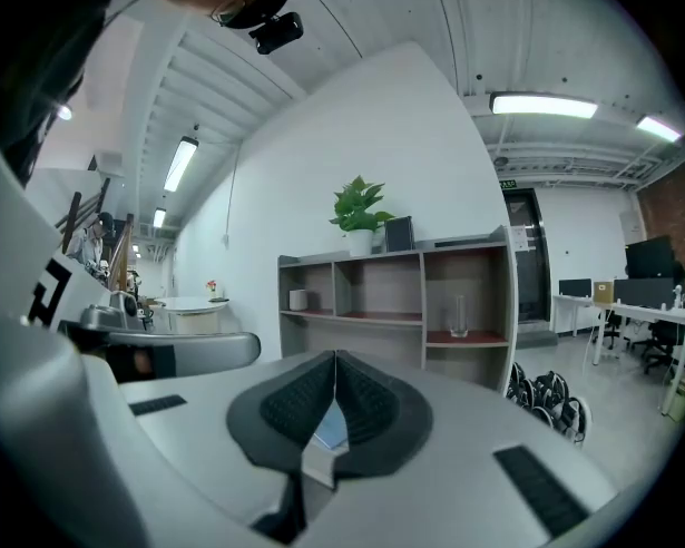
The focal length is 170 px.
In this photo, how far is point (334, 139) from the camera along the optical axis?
79.0 cm

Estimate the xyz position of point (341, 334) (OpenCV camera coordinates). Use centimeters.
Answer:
(-0.5, 27.9, 74.6)

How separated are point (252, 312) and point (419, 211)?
1218 mm

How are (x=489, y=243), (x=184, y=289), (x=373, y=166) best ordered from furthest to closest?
(x=184, y=289) → (x=373, y=166) → (x=489, y=243)

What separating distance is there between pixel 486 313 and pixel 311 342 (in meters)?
0.778

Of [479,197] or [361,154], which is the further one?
[361,154]

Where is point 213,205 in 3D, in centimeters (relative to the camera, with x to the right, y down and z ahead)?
(-163.4, -86.1, 170.7)

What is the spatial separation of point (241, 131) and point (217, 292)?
1827 millimetres

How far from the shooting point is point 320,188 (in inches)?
32.62

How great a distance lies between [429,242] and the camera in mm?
569

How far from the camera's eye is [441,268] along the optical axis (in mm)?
551

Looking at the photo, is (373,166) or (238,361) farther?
(373,166)

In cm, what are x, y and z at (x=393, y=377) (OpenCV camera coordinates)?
(2.4, 4.9, 7.1)

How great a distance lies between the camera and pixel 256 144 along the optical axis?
4.144 feet

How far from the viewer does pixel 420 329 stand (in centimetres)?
57.8

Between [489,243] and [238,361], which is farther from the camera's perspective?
[489,243]

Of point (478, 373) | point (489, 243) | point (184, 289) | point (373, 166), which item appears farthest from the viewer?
point (184, 289)

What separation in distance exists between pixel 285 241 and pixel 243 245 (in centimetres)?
53.5

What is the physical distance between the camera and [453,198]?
522 mm

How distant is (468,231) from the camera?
502 mm

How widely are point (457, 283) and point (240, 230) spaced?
1.526 m

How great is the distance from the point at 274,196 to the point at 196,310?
88.7 centimetres

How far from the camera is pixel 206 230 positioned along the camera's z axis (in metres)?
1.776
